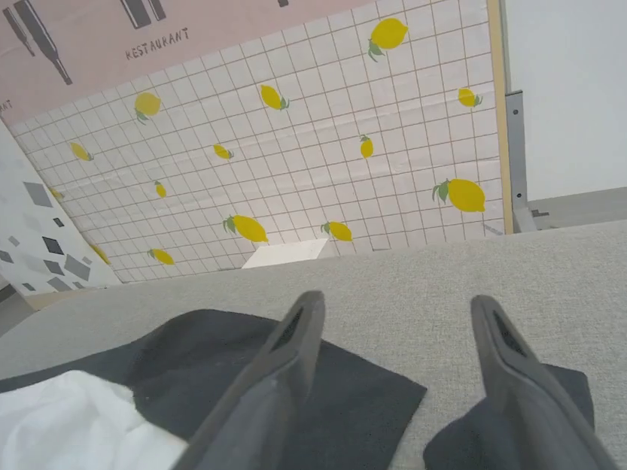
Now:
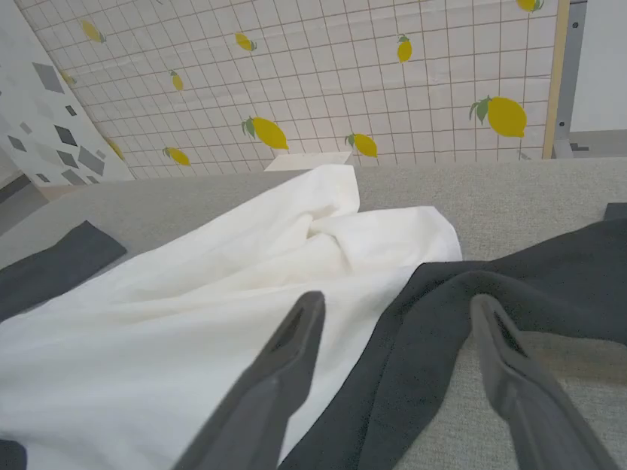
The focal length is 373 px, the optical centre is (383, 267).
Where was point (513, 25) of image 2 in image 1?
[459, 119]
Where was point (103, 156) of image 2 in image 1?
[89, 262]
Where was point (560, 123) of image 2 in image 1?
[517, 195]
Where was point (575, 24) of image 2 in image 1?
[515, 111]
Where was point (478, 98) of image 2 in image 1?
[438, 182]
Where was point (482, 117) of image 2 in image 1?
[444, 197]
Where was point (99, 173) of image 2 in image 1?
[85, 278]
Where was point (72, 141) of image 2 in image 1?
[59, 250]
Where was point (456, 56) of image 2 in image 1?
[413, 148]
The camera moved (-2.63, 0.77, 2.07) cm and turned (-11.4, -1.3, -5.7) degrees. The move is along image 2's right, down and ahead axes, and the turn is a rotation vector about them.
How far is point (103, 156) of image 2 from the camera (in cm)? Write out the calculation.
In image 1: (89, 262)
Lens distortion: small
Without the rotation = (89, 262) rotated by (11.4, 1.3, 5.7) degrees = (99, 158)
Shift in x = 99 − 103 = -4 px, too small to triangulate
Estimated depth ≈ 118.7 cm
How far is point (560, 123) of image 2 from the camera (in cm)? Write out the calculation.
In image 1: (517, 195)
Lens distortion: small
Without the rotation = (517, 195) rotated by (11.4, 1.3, 5.7) degrees = (546, 128)
Shift in x = 546 − 560 = -14 px
Pixels from centre = 546 − 383 = 163 px
Depth = (focal length × move right − pixels from centre × move ahead) / shift = (373 × (-2.63) − 163 × 2.07) / (-14) = (-980.99 − 337.41) / (-14) = -1318.4 / (-14) = 94.2 cm
